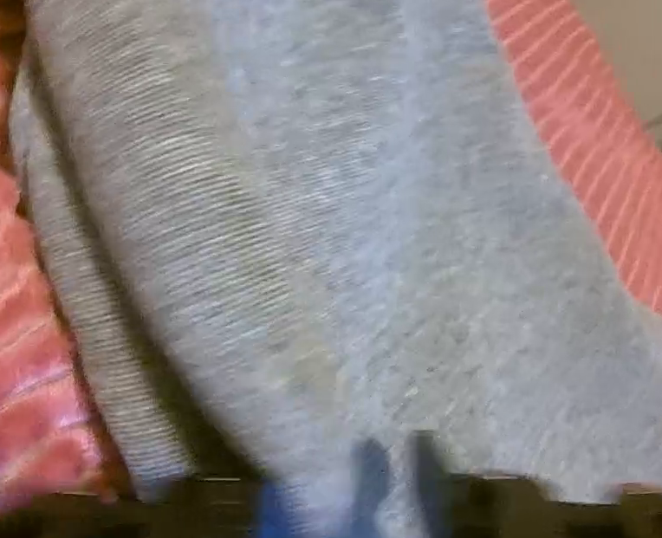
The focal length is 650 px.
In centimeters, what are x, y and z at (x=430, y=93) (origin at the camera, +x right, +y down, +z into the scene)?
(3.3, -6.0, 21.3)

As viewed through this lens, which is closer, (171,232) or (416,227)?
(171,232)

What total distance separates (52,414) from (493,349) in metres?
0.142

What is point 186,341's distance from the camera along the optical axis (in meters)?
0.117

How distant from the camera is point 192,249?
4.65 inches

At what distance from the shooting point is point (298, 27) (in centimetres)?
17.7

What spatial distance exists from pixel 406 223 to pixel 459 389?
0.053 meters

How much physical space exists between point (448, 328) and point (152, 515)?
0.130m

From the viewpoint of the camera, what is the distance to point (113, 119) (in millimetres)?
118

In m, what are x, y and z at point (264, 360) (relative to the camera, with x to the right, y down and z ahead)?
(-0.012, 0.017, 0.119)

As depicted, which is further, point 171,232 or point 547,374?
point 547,374

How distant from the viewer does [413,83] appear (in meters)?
0.205

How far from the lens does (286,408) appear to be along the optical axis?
0.120 m

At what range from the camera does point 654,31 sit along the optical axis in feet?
5.195

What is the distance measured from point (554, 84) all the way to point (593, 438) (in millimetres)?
232

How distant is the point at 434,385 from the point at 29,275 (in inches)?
4.56

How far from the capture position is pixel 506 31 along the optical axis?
35.5 centimetres

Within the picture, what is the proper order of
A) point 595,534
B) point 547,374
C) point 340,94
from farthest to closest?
point 547,374
point 340,94
point 595,534

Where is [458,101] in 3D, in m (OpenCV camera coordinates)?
(0.045, -0.060, 0.225)

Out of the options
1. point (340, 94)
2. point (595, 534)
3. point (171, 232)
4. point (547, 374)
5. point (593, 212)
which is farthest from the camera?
point (593, 212)

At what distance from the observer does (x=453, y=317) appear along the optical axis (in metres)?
0.203

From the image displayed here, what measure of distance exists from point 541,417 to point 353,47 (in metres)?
0.141
